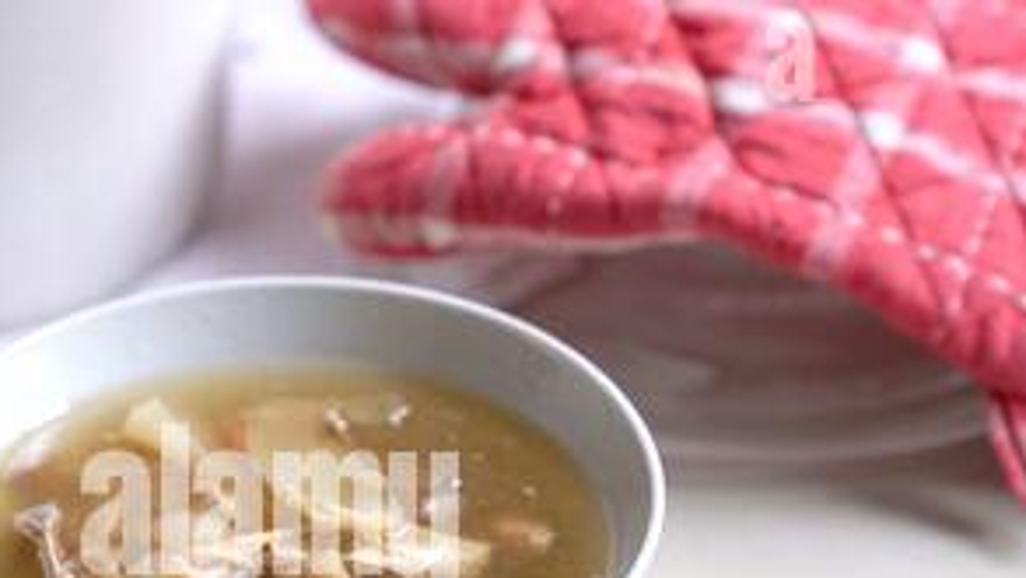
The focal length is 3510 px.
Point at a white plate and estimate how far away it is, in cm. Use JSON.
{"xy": [733, 352], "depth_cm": 64.3}
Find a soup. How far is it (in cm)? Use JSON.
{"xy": [274, 544], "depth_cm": 52.6}
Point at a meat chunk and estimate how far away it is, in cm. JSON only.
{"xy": [68, 572], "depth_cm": 52.4}
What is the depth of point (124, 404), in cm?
56.1
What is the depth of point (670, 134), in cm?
61.6
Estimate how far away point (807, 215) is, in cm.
60.1
